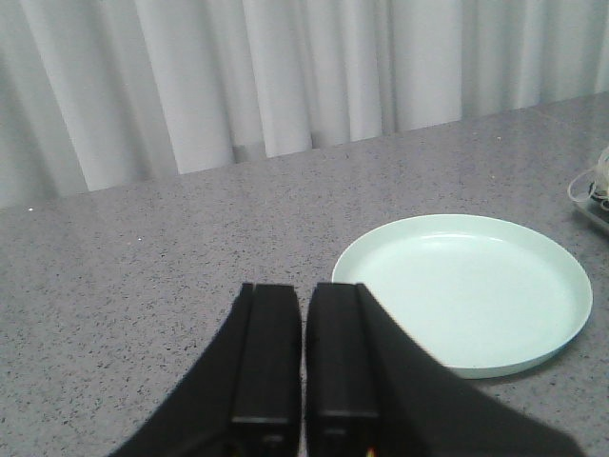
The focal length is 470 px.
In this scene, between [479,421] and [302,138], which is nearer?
[479,421]

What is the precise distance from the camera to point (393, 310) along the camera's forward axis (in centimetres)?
35.6

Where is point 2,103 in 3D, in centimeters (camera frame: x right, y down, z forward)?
(-41.1, -14.1, 63.7)

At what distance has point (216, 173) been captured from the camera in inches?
26.38

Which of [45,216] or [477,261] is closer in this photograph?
[477,261]

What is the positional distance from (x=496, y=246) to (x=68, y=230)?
48.3 centimetres

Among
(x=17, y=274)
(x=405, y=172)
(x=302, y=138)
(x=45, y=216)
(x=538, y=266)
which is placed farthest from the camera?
(x=302, y=138)

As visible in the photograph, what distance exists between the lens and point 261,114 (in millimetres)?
672

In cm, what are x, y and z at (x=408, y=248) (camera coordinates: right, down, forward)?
(9.4, 3.8, 42.4)

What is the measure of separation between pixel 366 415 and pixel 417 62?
26.47 inches

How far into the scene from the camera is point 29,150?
0.681m

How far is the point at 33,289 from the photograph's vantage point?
0.464 meters

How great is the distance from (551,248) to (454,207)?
0.419 feet

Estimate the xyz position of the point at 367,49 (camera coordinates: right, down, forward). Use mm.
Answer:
(87, -220, 653)

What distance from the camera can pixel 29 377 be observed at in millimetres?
355

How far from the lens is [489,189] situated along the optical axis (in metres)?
0.510

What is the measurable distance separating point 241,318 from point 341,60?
621 millimetres

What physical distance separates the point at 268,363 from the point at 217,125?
62.8cm

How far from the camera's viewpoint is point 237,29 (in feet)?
2.104

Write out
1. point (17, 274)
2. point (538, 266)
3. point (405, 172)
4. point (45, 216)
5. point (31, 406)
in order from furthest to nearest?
point (45, 216) > point (405, 172) > point (17, 274) > point (538, 266) > point (31, 406)

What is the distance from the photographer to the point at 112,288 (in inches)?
17.50

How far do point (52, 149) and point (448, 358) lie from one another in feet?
2.056

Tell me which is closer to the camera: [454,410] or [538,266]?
[454,410]
